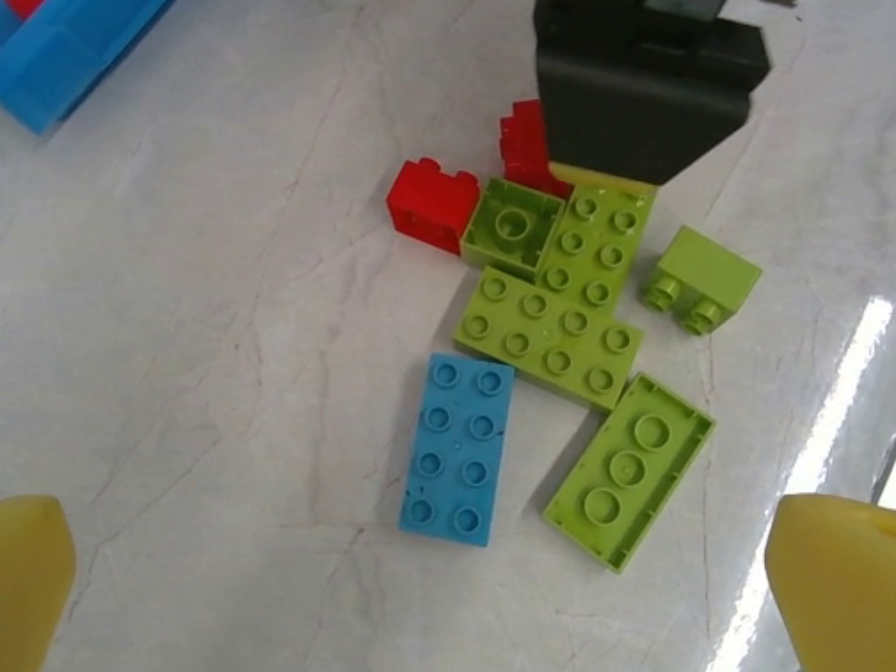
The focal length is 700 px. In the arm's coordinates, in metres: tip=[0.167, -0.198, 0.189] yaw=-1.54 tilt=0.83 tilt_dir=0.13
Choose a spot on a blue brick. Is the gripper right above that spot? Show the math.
Blue brick: pixel (459, 450)
Where the gripper would land: (465, 537)
Error right in the image ~ -0.001 m
Error up in the image ~ 0.029 m
Image right, in the arm's axes = (cos(yaw), sin(yaw)) = (cos(-1.54), sin(-1.54)) = (0.031, -1.000)
Image up, in the arm's axes = (-sin(yaw), cos(yaw)) = (1.000, 0.031)
Move = error right * image right + error up * image up = -0.001 * (0.031, -1.000) + 0.029 * (1.000, 0.031) = (0.029, 0.002) m
Target = tip + move = (0.167, -0.198) + (0.029, 0.002) = (0.196, -0.196) m
Distance to move = sqrt(0.029**2 + 0.002**2) = 0.029 m
Lined up (within 0.02 m)? 0.029 >= 0.02, so no
